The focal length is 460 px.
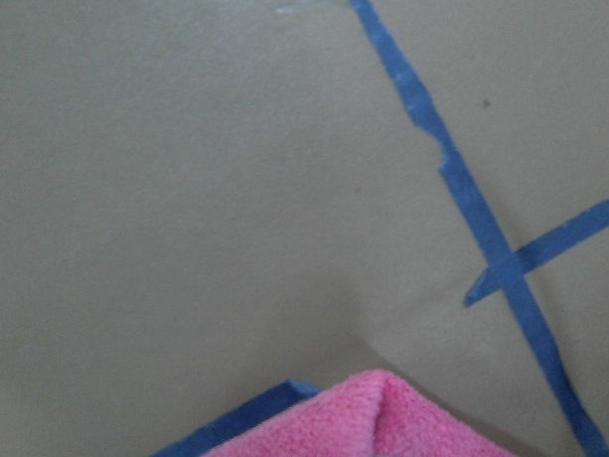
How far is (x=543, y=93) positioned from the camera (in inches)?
6.65

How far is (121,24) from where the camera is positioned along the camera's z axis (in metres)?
0.16

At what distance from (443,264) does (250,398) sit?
0.287 feet

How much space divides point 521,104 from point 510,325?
0.272 ft

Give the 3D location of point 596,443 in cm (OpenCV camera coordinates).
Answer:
(11.6, 8.5, 18.2)

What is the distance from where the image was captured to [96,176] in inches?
6.34

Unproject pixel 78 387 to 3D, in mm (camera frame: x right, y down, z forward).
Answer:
(-82, 58, 167)

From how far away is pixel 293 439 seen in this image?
14.8 cm

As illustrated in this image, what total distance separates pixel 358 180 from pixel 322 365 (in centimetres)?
7.0

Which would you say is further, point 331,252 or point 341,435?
point 331,252

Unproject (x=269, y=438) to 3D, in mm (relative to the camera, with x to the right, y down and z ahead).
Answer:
(-11, 68, 150)

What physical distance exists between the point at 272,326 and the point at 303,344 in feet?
0.04

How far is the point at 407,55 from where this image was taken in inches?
6.48

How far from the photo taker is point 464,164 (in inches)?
6.66

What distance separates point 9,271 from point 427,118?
0.16 m

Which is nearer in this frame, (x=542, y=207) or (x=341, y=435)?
(x=341, y=435)

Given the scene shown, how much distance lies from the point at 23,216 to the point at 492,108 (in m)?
0.17

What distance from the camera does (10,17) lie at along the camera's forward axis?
15.4cm

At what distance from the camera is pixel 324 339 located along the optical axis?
0.563 ft

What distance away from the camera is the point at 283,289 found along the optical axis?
6.65 inches
